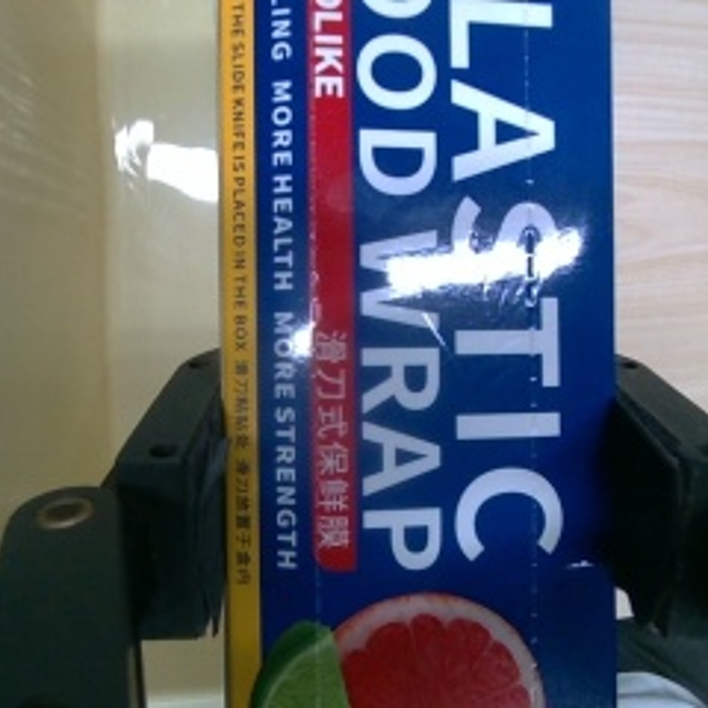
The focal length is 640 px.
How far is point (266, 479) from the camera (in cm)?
8.4
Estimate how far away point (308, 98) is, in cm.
8.5
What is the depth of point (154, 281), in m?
0.326
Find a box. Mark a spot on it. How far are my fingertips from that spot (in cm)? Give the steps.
Where the fingertips would meet: at (397, 396), depth ≈ 11.4 cm
Box: at (417, 346), depth ≈ 8.6 cm
Ahead = object depth − fingertip depth = 8.6 − 11.4 = -2.8 cm
Right of the fingertips ≈ 0.0 cm
Down from the fingertips ≈ -0.9 cm
Total distance = √(ahead² + right² + down²) = √((-2.8)² + 0.0² + (-0.9)²) = 2.9 cm
